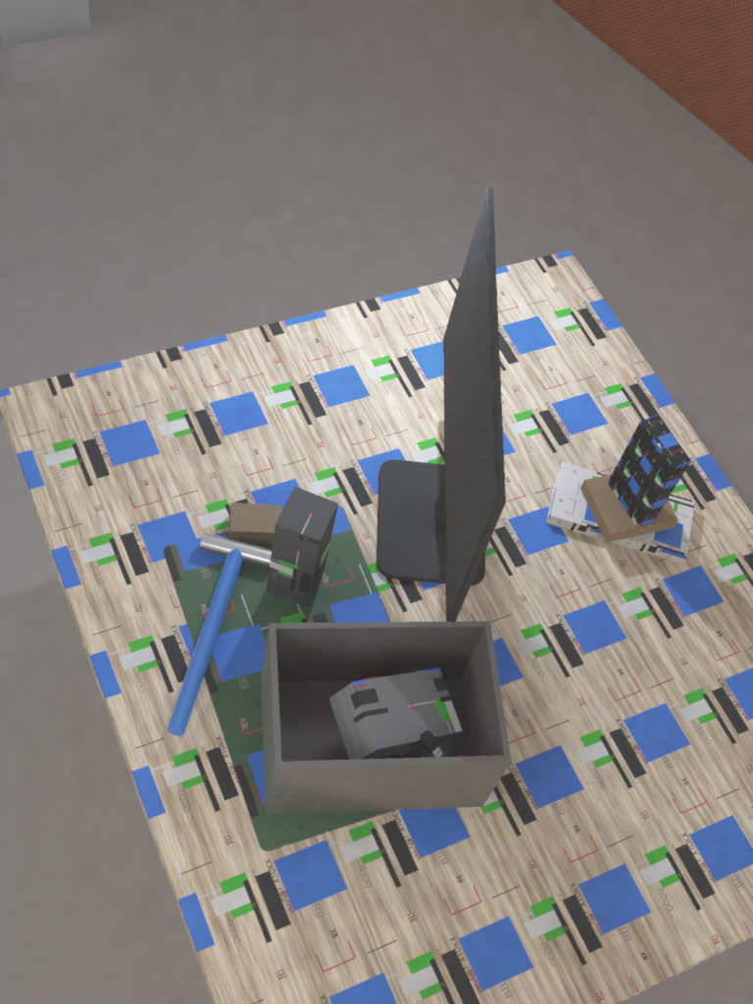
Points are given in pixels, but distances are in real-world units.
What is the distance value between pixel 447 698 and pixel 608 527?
1.431 ft

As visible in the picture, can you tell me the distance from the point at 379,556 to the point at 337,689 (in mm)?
232

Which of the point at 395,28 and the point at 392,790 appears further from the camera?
the point at 395,28

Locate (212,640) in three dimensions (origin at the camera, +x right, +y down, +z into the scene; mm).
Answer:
(-235, 198, 1767)

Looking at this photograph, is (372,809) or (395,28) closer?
(372,809)

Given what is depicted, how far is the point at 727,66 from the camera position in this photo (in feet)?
12.665

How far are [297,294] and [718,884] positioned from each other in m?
2.116

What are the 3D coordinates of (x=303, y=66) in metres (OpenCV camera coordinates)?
(-0.231, -1.377, 3.909)

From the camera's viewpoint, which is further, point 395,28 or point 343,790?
point 395,28

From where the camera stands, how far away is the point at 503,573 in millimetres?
1927

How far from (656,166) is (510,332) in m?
1.954

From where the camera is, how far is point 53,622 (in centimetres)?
274.4

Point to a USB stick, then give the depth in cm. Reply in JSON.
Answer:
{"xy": [430, 743], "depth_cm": 162.0}

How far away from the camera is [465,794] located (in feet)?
5.461

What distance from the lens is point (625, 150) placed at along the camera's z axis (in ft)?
12.826

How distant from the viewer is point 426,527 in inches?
76.42

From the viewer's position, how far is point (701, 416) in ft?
10.984

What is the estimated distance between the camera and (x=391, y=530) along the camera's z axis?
1.928 m
